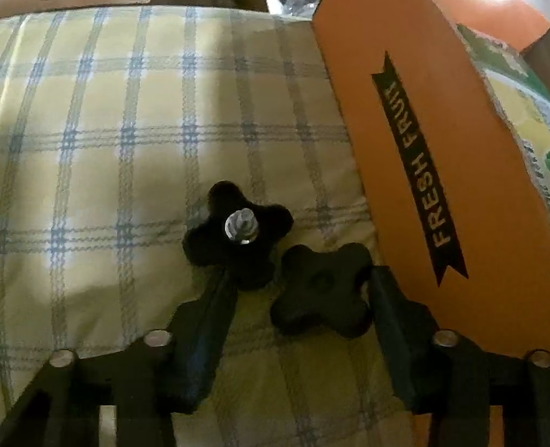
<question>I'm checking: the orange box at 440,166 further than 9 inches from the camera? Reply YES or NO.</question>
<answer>NO.</answer>
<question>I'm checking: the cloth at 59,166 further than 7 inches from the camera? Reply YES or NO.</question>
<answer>NO.</answer>
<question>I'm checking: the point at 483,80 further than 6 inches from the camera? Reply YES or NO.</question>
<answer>NO.</answer>
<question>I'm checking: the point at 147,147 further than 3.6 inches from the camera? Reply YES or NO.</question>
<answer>YES.</answer>
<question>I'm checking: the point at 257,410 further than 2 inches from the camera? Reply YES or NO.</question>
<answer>YES.</answer>
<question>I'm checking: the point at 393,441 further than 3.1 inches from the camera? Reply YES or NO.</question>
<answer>YES.</answer>
